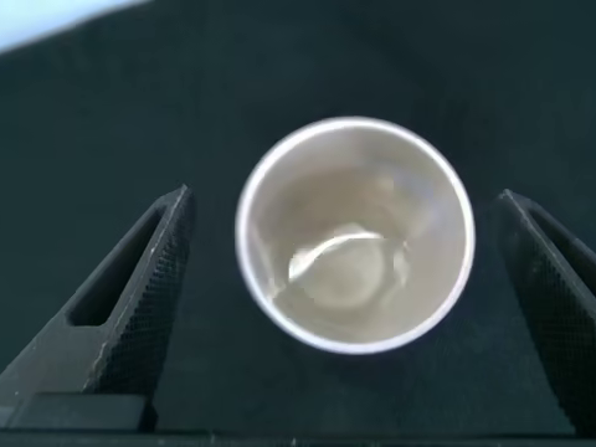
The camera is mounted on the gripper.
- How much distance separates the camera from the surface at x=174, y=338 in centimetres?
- Approximately 21.3 centimeters
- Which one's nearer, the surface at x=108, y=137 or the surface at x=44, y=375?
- The surface at x=44, y=375
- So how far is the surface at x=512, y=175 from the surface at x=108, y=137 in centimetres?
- Approximately 23.5 centimeters
